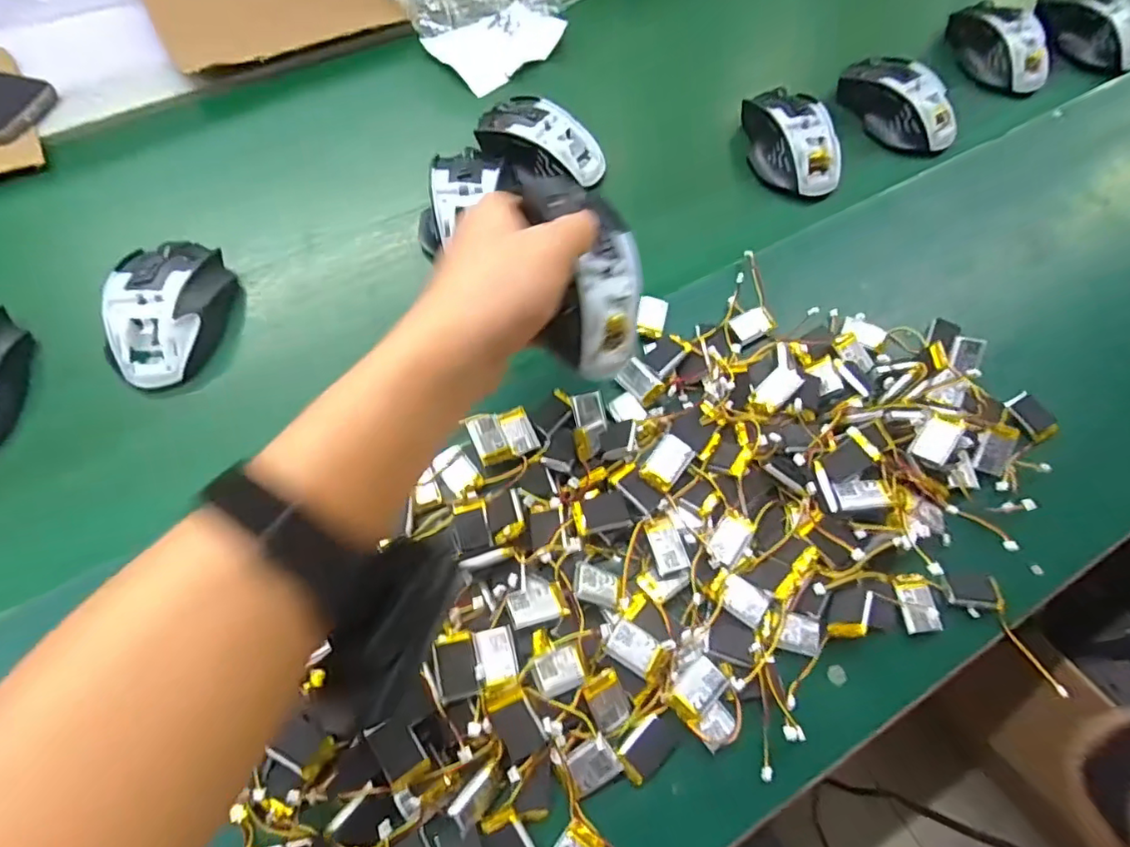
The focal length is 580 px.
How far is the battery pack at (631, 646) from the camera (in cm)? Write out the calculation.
Edge pixels: (602, 627), (654, 662)
Actual span ≈ 3.3 cm
Span in pixels = √((654 - 602)² + (662 - 627)²) = 63 px
Distance = focal length · actual span / span in pixels = 580 · 3.3 / 63 = 30.4 cm
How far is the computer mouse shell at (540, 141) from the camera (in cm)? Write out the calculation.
Edge pixels: (481, 115), (606, 171)
Actual span ≈ 11.6 cm
Span in pixels = √((606 - 481)² + (171 - 115)²) = 137 px
Distance = focal length · actual span / span in pixels = 580 · 11.6 / 137 = 49.1 cm
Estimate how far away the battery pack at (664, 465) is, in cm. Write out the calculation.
Edge pixels: (683, 440), (650, 483)
Actual span ≈ 3.2 cm
Span in pixels = √((683 - 650)² + (483 - 440)²) = 54 px
Distance = focal length · actual span / span in pixels = 580 · 3.2 / 54 = 34.4 cm
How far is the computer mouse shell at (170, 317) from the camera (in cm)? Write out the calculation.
Edge pixels: (168, 241), (168, 390)
Actual span ≈ 10.5 cm
Span in pixels = 390 - 241 = 149 px
Distance = focal length · actual span / span in pixels = 580 · 10.5 / 149 = 40.9 cm
